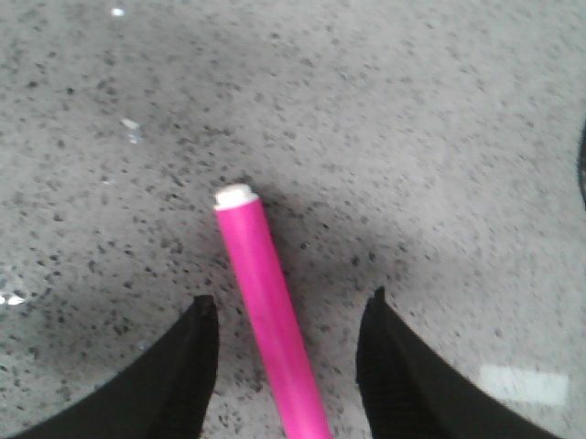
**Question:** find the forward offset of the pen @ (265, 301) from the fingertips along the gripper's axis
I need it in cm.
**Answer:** 3.4 centimeters

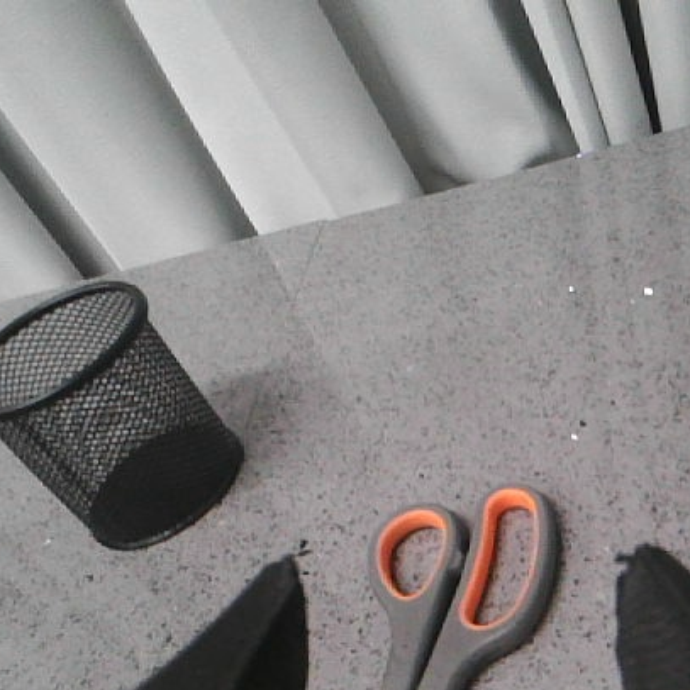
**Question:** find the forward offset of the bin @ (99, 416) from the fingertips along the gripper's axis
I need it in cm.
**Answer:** 22.6 centimeters

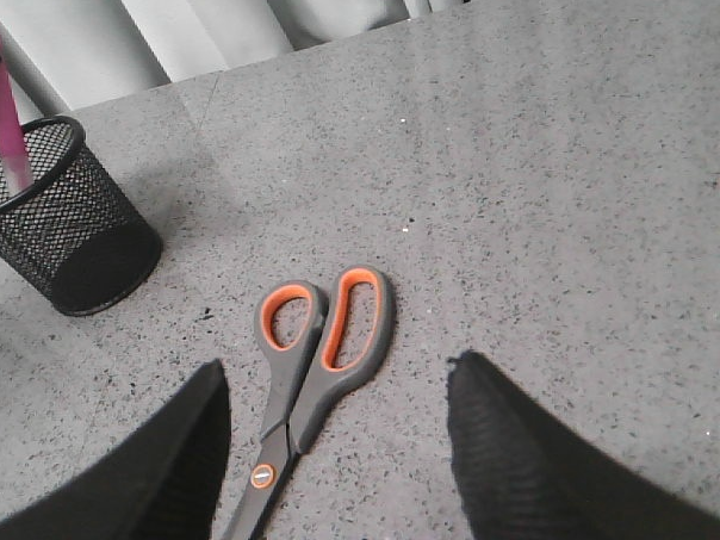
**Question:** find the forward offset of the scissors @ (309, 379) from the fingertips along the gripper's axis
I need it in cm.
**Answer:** 14.0 centimeters

